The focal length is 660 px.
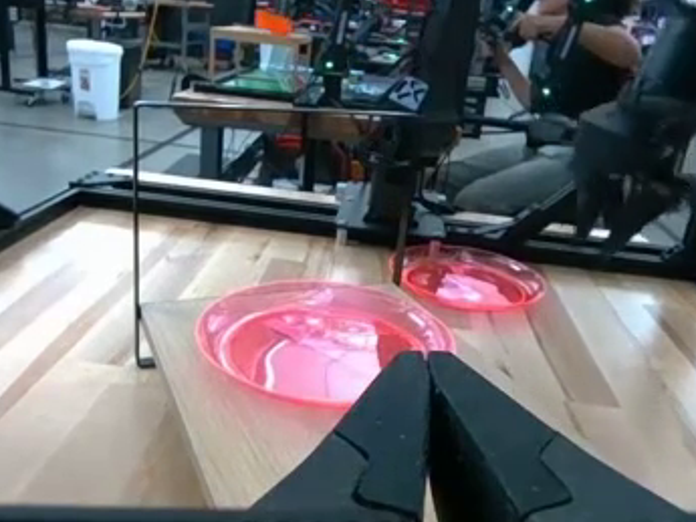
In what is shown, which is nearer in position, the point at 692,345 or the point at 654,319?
the point at 692,345

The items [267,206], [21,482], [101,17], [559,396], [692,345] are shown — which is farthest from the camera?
[101,17]

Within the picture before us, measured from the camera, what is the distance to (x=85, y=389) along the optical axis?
43.0 centimetres

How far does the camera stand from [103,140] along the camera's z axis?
4.387 m

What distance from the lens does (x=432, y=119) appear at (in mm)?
694

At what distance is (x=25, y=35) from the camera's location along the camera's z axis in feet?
17.619

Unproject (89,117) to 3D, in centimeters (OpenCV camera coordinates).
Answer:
(-194.2, -107.8, 499.5)

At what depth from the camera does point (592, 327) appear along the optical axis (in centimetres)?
62.3

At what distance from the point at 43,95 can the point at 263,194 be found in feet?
16.622

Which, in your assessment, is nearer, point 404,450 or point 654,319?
point 404,450

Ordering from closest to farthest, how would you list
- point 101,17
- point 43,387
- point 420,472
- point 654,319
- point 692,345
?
point 420,472 < point 43,387 < point 692,345 < point 654,319 < point 101,17

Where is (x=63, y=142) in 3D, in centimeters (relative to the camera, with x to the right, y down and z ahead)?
(-179.6, -75.2, 419.5)

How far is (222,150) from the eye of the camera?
2027 millimetres

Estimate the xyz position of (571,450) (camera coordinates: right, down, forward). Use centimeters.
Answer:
(2.4, 2.1, 6.9)

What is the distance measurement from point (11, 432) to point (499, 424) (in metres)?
0.381

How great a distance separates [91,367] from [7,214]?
10.63 inches

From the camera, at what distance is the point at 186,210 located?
0.818 m

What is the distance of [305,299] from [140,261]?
22.1 centimetres

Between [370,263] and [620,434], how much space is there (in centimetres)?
35.4

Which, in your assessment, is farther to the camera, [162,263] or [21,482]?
[162,263]

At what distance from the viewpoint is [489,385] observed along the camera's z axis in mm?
87

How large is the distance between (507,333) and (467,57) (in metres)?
0.299

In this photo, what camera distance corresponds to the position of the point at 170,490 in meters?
0.350
